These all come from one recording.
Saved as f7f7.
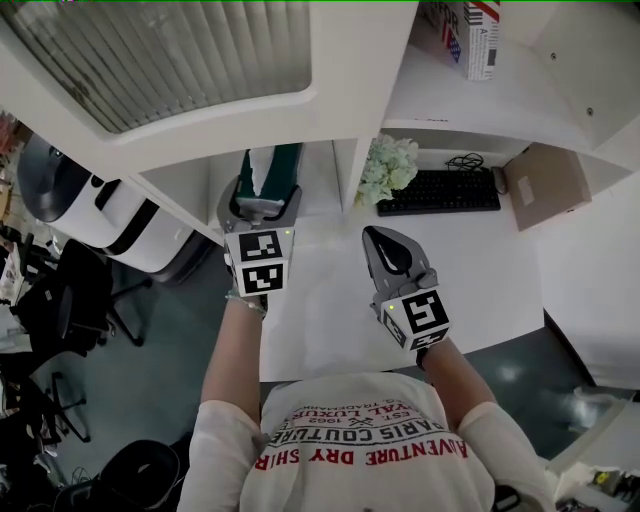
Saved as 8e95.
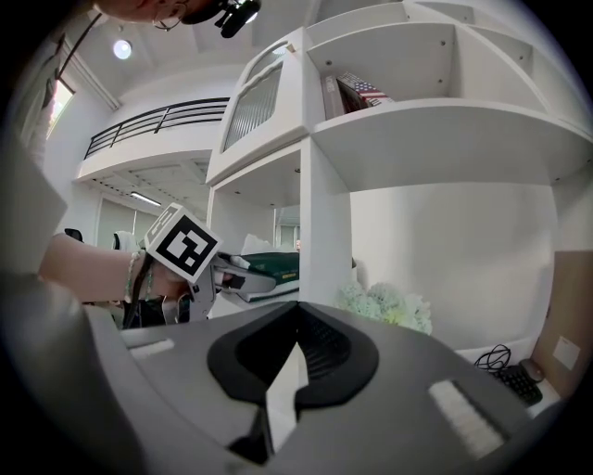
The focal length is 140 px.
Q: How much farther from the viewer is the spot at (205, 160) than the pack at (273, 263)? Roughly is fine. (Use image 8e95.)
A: 192 cm
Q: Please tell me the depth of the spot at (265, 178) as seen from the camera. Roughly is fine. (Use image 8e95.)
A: 26 cm
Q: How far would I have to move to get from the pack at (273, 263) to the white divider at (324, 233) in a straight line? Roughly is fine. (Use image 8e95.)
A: 11 cm
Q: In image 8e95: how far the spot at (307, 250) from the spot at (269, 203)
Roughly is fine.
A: 31 cm
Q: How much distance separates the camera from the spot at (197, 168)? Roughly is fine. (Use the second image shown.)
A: 231 cm
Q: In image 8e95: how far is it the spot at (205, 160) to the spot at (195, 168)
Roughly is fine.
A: 31 cm
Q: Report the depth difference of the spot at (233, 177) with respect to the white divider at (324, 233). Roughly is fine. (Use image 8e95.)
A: 8 cm
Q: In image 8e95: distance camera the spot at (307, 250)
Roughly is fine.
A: 15 cm
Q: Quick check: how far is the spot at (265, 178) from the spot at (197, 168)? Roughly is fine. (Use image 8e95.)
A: 308 cm
